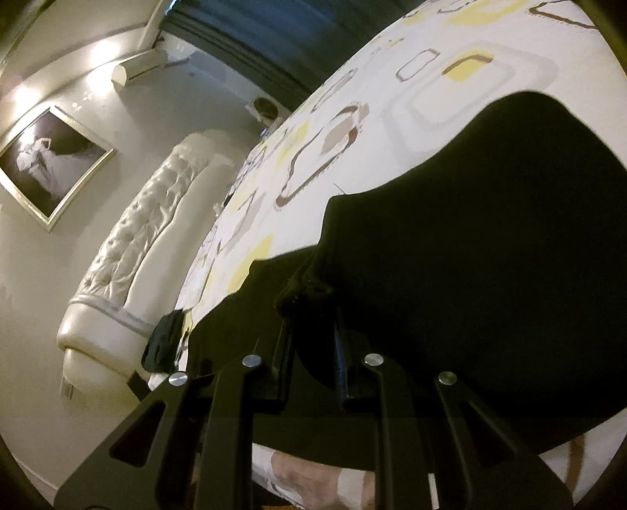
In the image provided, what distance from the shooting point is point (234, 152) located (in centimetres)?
173.0

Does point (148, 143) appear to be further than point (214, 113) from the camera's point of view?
No

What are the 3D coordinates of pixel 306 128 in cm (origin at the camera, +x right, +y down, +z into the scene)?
(-2.8, -43.3, 75.3)

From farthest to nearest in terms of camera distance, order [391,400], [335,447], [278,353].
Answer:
1. [335,447]
2. [278,353]
3. [391,400]

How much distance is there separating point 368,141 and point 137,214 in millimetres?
1419

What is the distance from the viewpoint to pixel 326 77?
2.349m

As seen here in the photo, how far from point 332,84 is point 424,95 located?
0.908m

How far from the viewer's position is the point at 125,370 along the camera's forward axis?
731mm

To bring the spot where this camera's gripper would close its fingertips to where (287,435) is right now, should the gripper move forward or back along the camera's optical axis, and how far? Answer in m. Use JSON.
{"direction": "forward", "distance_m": 0.033}

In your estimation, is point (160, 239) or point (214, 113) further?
point (214, 113)

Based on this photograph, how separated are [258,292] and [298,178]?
0.300 meters

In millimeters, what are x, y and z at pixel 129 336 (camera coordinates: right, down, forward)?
(-851, 376, 816)

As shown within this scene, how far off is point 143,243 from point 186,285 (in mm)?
398

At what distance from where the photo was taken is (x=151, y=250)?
109.7cm

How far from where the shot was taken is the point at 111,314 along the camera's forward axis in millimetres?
811

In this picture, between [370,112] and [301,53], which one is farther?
[301,53]

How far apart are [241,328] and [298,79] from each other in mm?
3100

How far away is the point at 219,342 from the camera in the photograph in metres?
0.349

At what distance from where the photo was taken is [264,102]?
96.04 inches

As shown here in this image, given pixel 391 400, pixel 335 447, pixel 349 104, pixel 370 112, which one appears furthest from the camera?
pixel 349 104

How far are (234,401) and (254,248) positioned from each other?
18.70 inches

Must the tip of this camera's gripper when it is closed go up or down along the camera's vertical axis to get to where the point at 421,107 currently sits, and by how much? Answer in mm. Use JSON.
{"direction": "up", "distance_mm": 237}

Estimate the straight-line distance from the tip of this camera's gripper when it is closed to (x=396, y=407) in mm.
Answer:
79

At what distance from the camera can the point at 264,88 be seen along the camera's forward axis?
250.6cm

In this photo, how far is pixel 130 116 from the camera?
1.506m

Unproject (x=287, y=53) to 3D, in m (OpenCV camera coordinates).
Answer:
(-0.320, -2.402, 2.136)

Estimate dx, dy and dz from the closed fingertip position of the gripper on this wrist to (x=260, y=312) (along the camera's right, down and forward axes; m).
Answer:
(-0.070, 0.038, 0.164)
